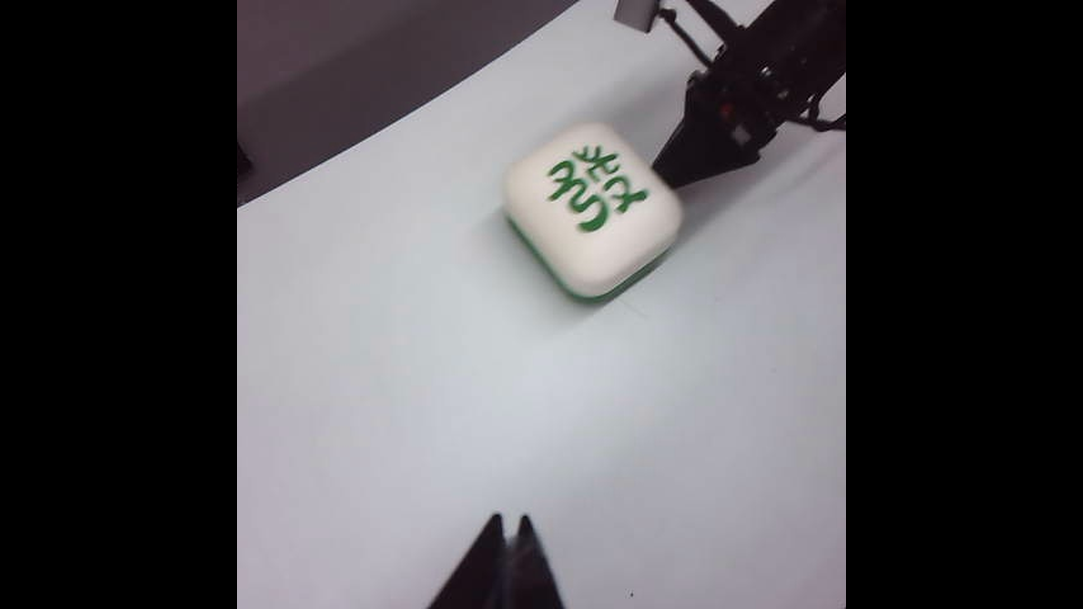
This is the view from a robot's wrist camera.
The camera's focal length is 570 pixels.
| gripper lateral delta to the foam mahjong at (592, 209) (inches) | 1.0 right |
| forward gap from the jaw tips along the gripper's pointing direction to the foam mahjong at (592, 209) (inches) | 10.5 |
